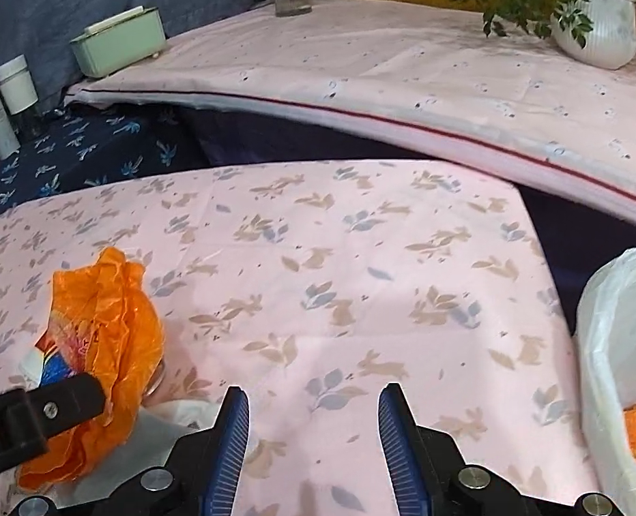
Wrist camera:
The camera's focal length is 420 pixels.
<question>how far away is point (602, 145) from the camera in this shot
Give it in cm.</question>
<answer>33.8 centimetres</answer>
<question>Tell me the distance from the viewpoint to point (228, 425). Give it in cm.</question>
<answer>9.7 centimetres</answer>
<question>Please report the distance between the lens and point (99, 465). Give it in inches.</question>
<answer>6.6 inches</answer>
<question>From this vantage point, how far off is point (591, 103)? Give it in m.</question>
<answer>0.424 metres</answer>
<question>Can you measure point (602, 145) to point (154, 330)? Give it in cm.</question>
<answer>41.7 centimetres</answer>
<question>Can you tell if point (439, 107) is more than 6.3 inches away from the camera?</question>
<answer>yes</answer>
